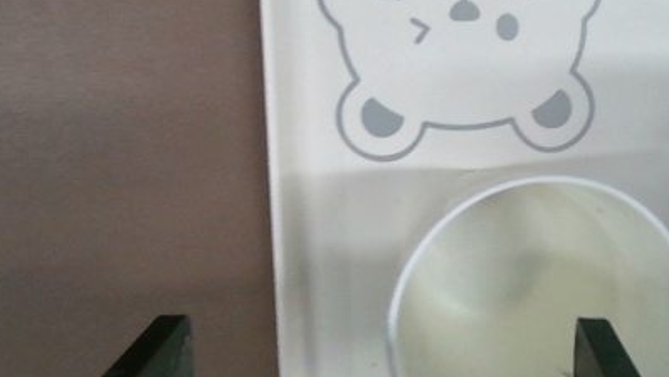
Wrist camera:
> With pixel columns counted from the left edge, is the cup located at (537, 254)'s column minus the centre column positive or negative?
positive
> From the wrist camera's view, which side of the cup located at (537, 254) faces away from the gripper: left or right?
right
